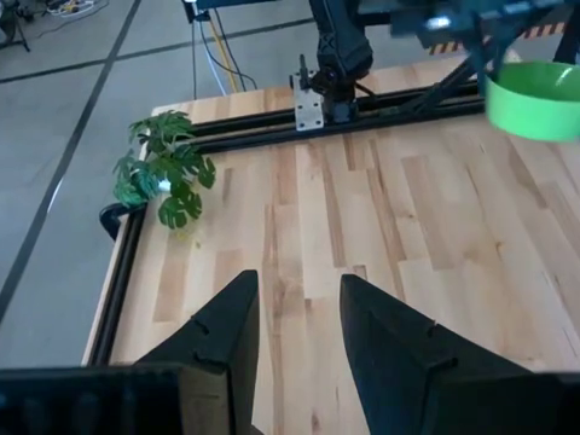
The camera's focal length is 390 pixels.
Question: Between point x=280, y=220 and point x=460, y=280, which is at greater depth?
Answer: Point x=280, y=220

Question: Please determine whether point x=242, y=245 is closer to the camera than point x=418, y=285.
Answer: Nope

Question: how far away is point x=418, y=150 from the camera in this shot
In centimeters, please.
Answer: 67.2 cm

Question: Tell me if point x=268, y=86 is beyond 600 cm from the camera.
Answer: Nope

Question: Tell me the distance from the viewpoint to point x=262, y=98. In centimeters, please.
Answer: 82.7 cm

